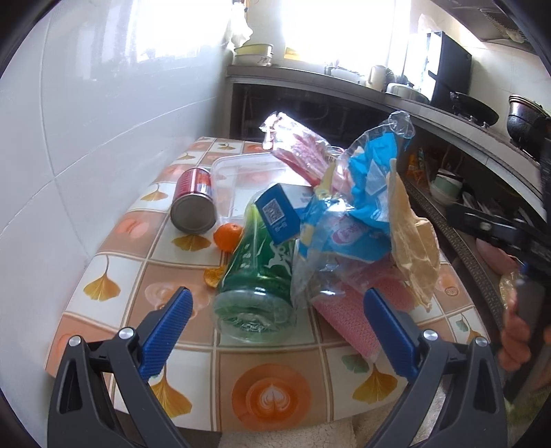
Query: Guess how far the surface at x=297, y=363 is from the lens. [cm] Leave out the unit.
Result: 19
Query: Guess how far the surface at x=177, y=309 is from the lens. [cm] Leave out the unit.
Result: 9
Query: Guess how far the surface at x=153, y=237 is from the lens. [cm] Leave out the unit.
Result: 30
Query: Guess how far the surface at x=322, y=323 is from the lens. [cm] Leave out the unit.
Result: 22
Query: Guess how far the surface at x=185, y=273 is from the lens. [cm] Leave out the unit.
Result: 26
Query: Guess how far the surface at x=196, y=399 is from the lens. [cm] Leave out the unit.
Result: 15
